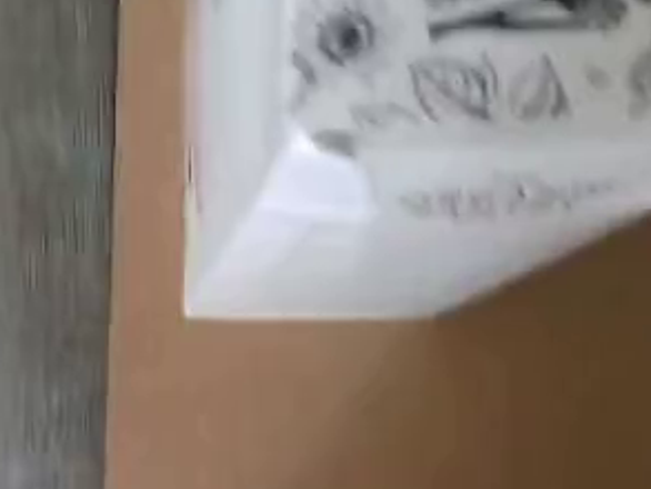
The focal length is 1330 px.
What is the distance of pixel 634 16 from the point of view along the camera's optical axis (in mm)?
170

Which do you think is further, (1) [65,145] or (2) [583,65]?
(1) [65,145]

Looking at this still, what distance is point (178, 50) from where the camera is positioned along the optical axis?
353mm

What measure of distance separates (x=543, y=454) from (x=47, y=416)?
0.490ft

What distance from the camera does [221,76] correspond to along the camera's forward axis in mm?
241

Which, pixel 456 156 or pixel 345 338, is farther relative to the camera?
pixel 345 338

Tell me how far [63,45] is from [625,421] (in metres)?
0.20

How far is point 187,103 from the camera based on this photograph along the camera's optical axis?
1.103 ft

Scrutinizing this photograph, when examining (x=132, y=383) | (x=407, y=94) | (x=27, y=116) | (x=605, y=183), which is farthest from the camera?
(x=27, y=116)

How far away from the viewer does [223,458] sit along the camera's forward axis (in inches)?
13.29

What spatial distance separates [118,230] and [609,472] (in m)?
0.14

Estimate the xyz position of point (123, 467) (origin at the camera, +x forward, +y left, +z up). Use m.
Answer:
(0.333, 0.051, -0.056)

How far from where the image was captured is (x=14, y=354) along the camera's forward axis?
0.40 metres

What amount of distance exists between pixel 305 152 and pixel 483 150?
0.02m

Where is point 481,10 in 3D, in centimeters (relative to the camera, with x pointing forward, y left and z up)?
(16.9, -1.9, 2.8)

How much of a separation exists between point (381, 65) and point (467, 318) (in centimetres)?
19.3

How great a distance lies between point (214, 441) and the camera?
33.8cm

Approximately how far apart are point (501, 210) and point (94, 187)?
24.1cm

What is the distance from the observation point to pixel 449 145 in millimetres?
167

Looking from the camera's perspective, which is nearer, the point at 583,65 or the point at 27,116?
the point at 583,65

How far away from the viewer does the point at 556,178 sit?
183 mm

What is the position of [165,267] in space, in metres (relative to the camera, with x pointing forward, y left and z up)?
(0.344, 0.041, -0.006)

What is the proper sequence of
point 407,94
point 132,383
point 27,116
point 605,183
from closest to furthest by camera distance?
1. point 407,94
2. point 605,183
3. point 132,383
4. point 27,116
